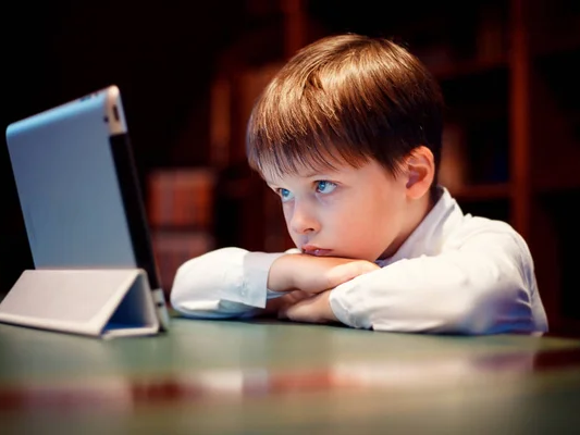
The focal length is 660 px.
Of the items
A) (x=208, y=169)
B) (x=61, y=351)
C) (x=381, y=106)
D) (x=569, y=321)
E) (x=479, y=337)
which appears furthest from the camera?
(x=208, y=169)

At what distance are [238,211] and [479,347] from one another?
3.33m

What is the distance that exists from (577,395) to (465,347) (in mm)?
218

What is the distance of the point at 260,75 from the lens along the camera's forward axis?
11.6ft

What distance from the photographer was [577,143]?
8.29ft

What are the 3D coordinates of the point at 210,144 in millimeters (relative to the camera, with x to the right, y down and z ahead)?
(-536, -496, 4452)

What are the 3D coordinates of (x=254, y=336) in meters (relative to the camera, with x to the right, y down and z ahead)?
(-0.04, 0.14, 0.79)

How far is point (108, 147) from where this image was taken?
71cm

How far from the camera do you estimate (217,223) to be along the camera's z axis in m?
4.08

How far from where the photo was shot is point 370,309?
2.86ft

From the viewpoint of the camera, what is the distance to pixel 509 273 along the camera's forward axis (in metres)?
0.86

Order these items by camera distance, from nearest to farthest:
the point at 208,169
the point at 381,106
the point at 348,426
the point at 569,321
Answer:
the point at 348,426 < the point at 381,106 < the point at 569,321 < the point at 208,169

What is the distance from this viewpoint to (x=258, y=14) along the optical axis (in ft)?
11.6

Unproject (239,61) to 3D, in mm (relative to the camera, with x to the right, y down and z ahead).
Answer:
(-286, -893, 3775)

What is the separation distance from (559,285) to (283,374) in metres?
2.29

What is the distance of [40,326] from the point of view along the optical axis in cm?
85

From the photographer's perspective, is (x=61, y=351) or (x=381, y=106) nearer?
(x=61, y=351)

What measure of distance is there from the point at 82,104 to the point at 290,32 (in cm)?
262

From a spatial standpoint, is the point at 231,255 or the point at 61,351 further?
the point at 231,255

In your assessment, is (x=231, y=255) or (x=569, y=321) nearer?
(x=231, y=255)

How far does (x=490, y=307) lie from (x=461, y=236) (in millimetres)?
269

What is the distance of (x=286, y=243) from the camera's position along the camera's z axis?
322 centimetres

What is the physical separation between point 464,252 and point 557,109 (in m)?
1.83
